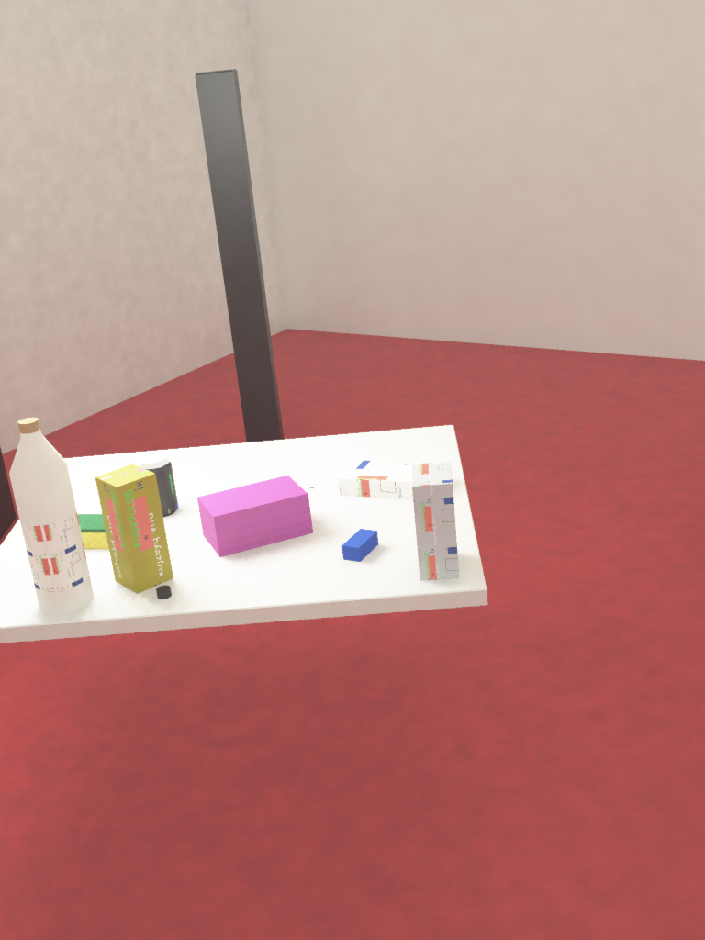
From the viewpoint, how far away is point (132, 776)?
241.3cm

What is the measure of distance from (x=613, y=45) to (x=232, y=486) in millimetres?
3105

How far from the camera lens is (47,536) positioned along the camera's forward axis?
175.1 centimetres

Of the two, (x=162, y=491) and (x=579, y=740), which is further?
(x=579, y=740)

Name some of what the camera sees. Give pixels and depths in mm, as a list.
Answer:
- box (254,515): 1938 mm

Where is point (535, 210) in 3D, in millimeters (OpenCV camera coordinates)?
(788, -1115, 4873)

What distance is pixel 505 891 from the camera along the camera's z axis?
199.1 cm

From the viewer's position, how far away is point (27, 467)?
1717 mm

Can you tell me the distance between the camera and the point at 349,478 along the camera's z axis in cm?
211.8

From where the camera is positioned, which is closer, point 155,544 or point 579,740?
point 155,544

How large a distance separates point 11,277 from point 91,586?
2.858m

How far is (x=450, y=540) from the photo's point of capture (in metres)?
1.757

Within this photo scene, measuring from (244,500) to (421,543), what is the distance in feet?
1.186

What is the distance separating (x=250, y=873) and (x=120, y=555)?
686 millimetres

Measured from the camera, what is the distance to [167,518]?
2120 mm

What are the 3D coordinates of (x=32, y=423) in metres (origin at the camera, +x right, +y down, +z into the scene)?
(-0.485, -0.070, 1.717)

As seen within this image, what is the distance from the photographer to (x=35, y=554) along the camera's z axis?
5.798 ft

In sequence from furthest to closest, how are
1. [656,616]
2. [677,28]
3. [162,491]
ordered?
[677,28] > [656,616] > [162,491]
